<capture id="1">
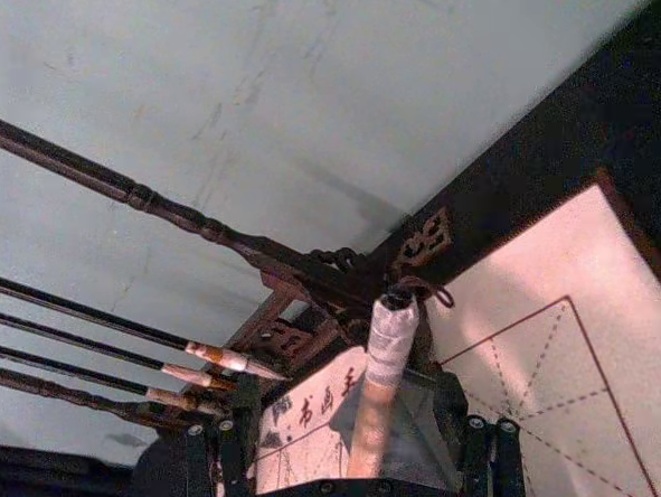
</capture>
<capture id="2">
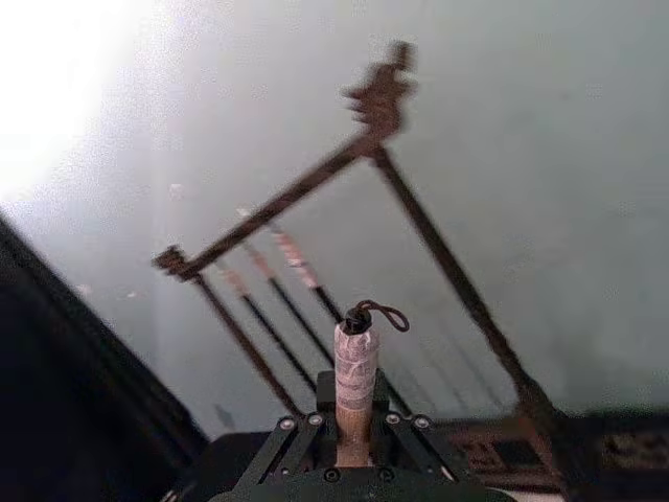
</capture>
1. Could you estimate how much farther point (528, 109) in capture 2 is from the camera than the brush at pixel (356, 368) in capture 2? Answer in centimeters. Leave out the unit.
17.4
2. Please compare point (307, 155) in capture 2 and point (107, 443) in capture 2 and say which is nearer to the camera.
point (307, 155) in capture 2
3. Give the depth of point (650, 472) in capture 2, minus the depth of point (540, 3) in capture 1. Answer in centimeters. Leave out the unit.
6.0
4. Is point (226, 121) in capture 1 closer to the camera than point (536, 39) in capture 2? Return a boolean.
false
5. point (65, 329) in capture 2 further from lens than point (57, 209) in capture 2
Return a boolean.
true
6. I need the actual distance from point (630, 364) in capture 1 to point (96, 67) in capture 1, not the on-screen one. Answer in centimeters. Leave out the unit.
34.8
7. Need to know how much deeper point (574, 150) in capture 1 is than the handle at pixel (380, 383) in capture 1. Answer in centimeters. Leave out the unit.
11.0
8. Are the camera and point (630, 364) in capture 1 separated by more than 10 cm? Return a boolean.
true
